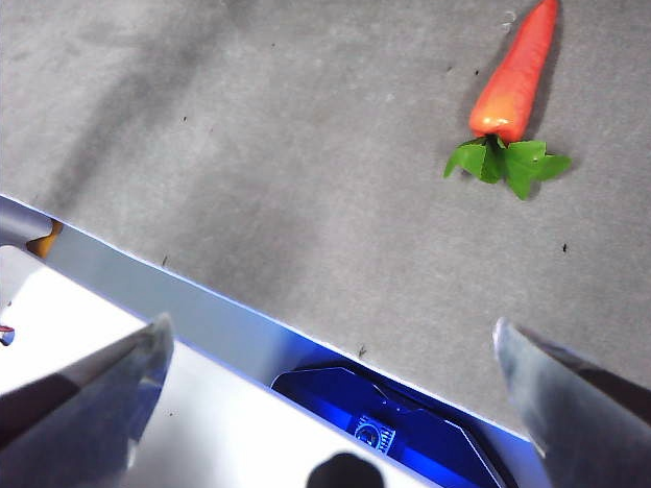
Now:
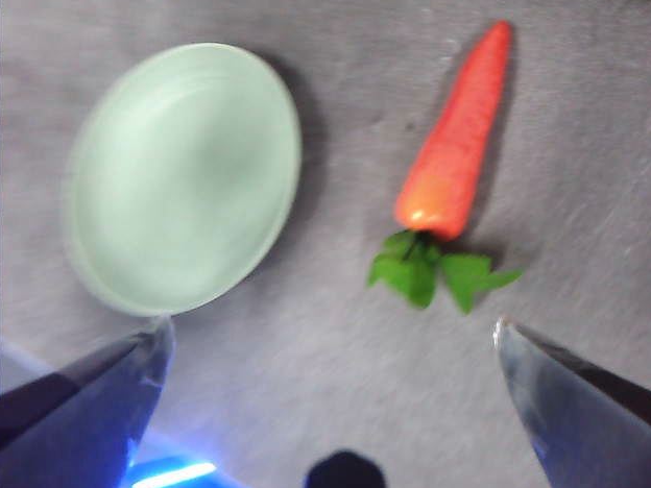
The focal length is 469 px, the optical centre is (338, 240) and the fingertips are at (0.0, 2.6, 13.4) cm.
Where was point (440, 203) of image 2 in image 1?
[505, 111]
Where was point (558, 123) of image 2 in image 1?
[595, 67]
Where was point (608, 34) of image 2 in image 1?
[634, 5]
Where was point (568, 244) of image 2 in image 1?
[604, 150]
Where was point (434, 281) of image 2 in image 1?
[498, 173]
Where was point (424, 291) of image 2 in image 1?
[490, 177]
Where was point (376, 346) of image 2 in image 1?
[446, 232]
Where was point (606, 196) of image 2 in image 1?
[634, 116]
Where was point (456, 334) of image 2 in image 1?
[512, 219]
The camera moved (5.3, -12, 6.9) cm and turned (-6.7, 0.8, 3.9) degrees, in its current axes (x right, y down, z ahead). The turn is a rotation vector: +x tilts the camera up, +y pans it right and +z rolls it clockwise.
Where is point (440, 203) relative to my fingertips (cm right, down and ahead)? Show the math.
Same point in image 1: (505, 111)
Lens distortion: small
Without the rotation = (505, 111) rotated by (6.7, -0.8, -3.9) degrees = (493, 39)
Disparity in y = 39 − 203 = -164 px
Pixels from centre = 39 − 240 = -201 px
Depth = (focal length × move down − pixels from centre × move ahead) ÷ disparity = (469 × (-12) − (-201) × 6.9) ÷ (-164) = (-5628 − (-1386.9)) ÷ (-164) = -4241.1 ÷ (-164) = 25.9 cm
Right of the camera = (x − centre x) × depth ÷ focal length = (440 − 338) × 25.9 ÷ 469 = 5.6 cm
Down from the camera = (y − centre y) × depth ÷ focal length = (203 − 240) × 25.9 ÷ 469 = -2.0 cm
From the fingertips = (right, down, depth) − fingertips = (5.6, -2.0, 25.9) − (0.0, 2.6, 13.4) = (5.6, -4.6, 12.5) cm
Would closing now pinch that exact spot? no
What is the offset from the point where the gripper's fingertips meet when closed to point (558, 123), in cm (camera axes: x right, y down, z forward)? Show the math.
Same point in image 1: (595, 67)
Lens distortion: small
Without the rotation = (595, 67) rotated by (6.7, -0.8, -3.9) degrees = (585, -15)
Disparity in y = -15 − 123 = -138 px
Pixels from centre = -15 − 240 = -255 px
Depth = (focal length × move down − pixels from centre × move ahead) ÷ disparity = (469 × (-12) − (-255) × 6.9) ÷ (-138) = (-5628 − (-1759.5)) ÷ (-138) = -3868.5 ÷ (-138) = 28.0 cm
Right of the camera = (x − centre x) × depth ÷ focal length = (558 − 338) × 28.0 ÷ 469 = 13.1 cm
Down from the camera = (y − centre y) × depth ÷ focal length = (123 − 240) × 28.0 ÷ 469 = -7.0 cm
From the fingertips = (right, down, depth) − fingertips = (13.1, -7.0, 28.0) − (0.0, 2.6, 13.4) = (13.1, -9.6, 14.6) cm
Would closing now pinch that exact spot? no
